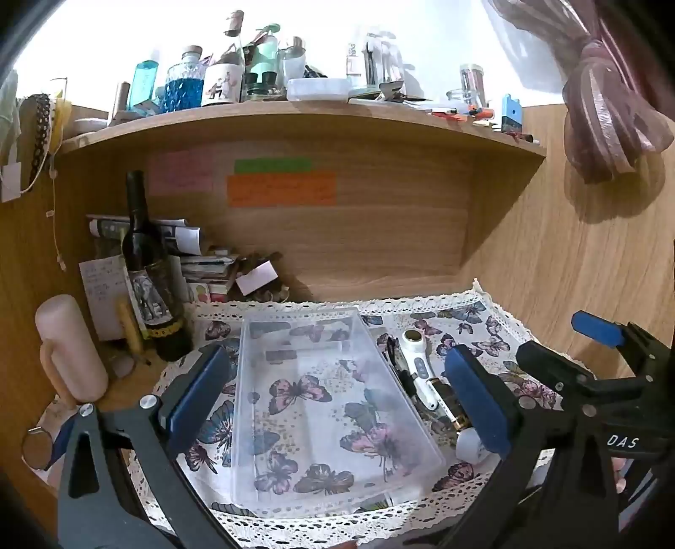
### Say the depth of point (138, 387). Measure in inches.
The depth is 11 inches.

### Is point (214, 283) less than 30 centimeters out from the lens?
No

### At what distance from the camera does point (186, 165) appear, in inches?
Maybe 16 inches.

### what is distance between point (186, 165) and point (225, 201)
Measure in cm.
11 centimeters

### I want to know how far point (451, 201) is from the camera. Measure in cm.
Roughly 52 centimeters.

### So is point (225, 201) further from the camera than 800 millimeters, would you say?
No

